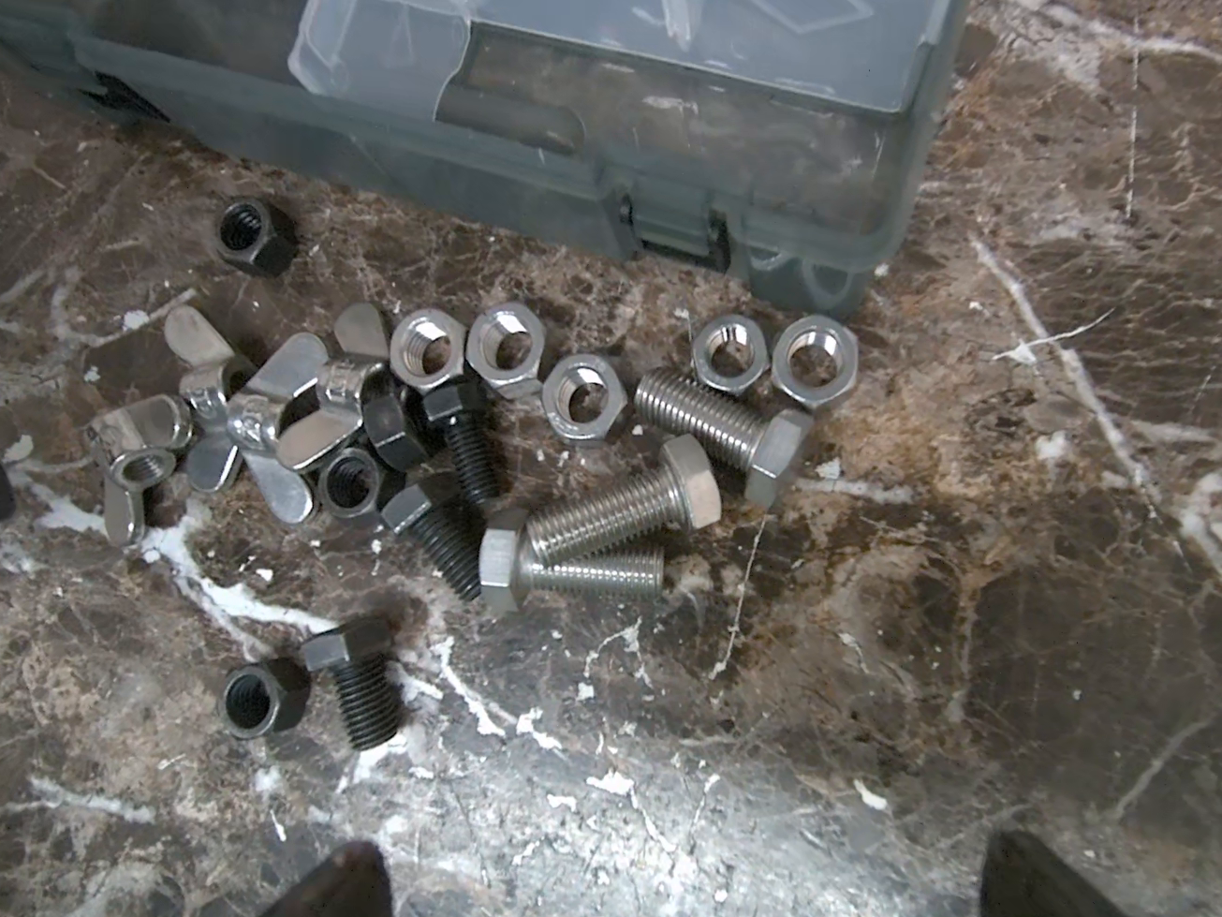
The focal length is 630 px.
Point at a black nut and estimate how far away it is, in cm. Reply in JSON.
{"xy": [256, 233], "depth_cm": 21.1}
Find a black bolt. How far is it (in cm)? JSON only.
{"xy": [456, 409], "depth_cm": 18.2}
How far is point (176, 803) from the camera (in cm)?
20.0
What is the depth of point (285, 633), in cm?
20.1
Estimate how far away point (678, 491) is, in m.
0.17
